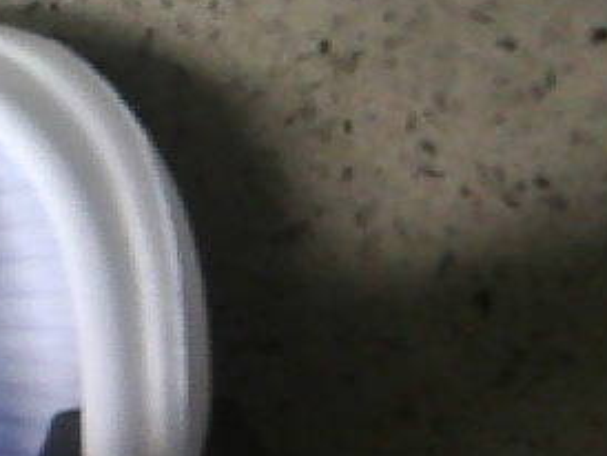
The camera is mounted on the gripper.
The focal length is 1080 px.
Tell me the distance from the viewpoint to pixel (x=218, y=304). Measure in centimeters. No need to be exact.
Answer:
Looks like 13 cm.
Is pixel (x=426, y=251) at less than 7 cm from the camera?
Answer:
no
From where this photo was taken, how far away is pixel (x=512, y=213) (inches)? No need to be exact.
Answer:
Roughly 5 in from the viewpoint.
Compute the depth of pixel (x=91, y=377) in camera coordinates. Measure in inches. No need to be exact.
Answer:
Roughly 4 in.
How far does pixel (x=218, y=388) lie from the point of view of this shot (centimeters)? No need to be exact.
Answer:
Looks like 14 cm.
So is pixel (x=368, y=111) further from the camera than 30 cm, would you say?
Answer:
no
